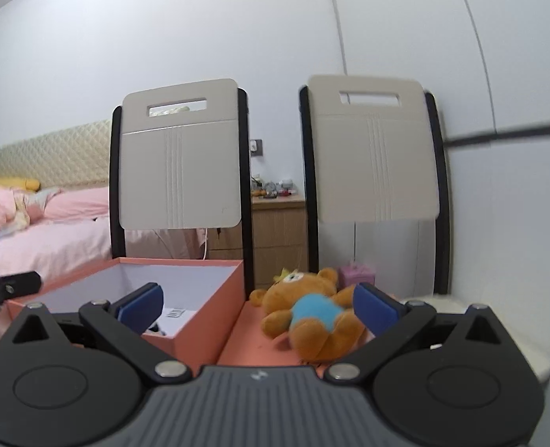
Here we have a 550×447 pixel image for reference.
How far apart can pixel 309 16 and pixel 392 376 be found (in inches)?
68.68

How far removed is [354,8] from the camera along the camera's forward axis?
94.0 centimetres

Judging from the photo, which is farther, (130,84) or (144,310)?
(130,84)

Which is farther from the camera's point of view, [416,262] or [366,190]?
[416,262]

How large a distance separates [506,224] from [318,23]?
145.2 centimetres

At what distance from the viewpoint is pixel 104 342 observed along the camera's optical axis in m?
0.065

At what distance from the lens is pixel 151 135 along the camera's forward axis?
602 mm

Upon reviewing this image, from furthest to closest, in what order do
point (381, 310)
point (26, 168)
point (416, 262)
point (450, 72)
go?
1. point (26, 168)
2. point (416, 262)
3. point (450, 72)
4. point (381, 310)

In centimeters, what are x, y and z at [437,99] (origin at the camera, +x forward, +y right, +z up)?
(58.1, 39.5, 29.0)

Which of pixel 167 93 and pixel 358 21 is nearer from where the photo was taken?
pixel 167 93

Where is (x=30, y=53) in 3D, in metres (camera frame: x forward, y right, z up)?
(1.287, -1.755, 1.233)

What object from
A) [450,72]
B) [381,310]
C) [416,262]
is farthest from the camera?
[416,262]

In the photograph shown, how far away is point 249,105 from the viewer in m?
1.420

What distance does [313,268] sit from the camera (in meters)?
0.607

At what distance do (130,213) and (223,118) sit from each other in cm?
30.0

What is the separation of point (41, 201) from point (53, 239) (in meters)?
0.649

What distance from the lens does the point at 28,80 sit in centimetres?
132.2

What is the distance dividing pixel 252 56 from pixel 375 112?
3.511 feet

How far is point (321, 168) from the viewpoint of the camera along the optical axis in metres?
0.594

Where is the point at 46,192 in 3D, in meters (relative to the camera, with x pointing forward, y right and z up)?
(1.247, -1.243, 0.160)

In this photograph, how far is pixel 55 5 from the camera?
4.061ft

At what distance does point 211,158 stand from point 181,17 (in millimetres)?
1322

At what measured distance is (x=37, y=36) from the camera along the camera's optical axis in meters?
1.269
